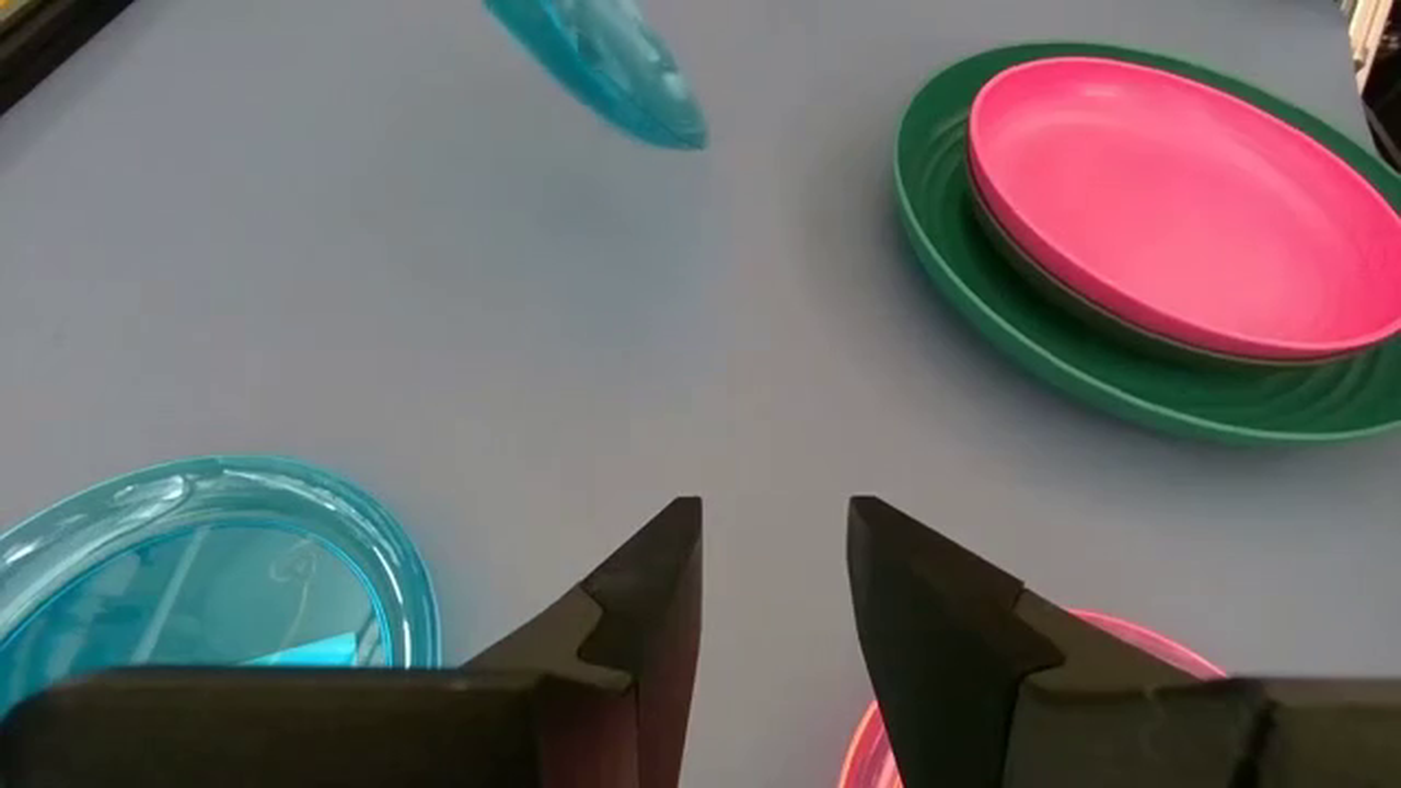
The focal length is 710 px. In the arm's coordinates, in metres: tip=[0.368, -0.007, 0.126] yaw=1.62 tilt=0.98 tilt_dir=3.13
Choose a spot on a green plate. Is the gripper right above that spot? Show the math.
Green plate: at (1325, 403)
Going straight down, the gripper lands at: (705, 715)
Error right in the picture: about 0.239 m
Error up in the picture: about 0.111 m
Picture right, in the arm's axes = (cos(yaw), sin(yaw)) = (cos(1.62), sin(1.62)) = (-0.049, 0.999)
Picture up, in the arm's axes = (-sin(yaw), cos(yaw)) = (-0.999, -0.049)
Move = error right * picture right + error up * picture up = 0.239 * (-0.049, 0.999) + 0.111 * (-0.999, -0.049) = (-0.123, 0.233) m
Target = tip + move = (0.368, -0.007) + (-0.123, 0.233) = (0.245, 0.226) m
Length of the move = sqrt((-0.123)^2 + 0.233^2) = 0.263 m
Lined up (within 0.02 m)? 0.263 >= 0.02, so no
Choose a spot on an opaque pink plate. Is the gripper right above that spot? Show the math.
Opaque pink plate: at (1170, 198)
Going straight down, the gripper lands at: (705, 715)
Error right in the picture: about 0.223 m
Error up in the picture: about 0.232 m
Picture right, in the arm's axes = (cos(yaw), sin(yaw)) = (cos(1.62), sin(1.62)) = (-0.049, 0.999)
Picture up, in the arm's axes = (-sin(yaw), cos(yaw)) = (-0.999, -0.049)
Move = error right * picture right + error up * picture up = 0.223 * (-0.049, 0.999) + 0.232 * (-0.999, -0.049) = (-0.243, 0.211) m
Target = tip + move = (0.368, -0.007) + (-0.243, 0.211) = (0.125, 0.204) m
Length of the move = sqrt((-0.243)^2 + 0.211^2) = 0.322 m
Lined up (within 0.02 m)? 0.322 >= 0.02, so no
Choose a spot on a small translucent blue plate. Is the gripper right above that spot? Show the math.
Small translucent blue plate: at (222, 559)
Going straight down, the gripper lands at: (705, 715)
Error right in the picture: about -0.154 m
Error up in the picture: about 0.042 m
Picture right, in the arm's axes = (cos(yaw), sin(yaw)) = (cos(1.62), sin(1.62)) = (-0.049, 0.999)
Picture up, in the arm's axes = (-sin(yaw), cos(yaw)) = (-0.999, -0.049)
Move = error right * picture right + error up * picture up = -0.154 * (-0.049, 0.999) + 0.042 * (-0.999, -0.049) = (-0.034, -0.156) m
Target = tip + move = (0.368, -0.007) + (-0.034, -0.156) = (0.334, -0.163) m
Length of the move = sqrt((-0.034)^2 + (-0.156)^2) = 0.160 m
Lined up (within 0.02 m)? 0.160 >= 0.02, so no
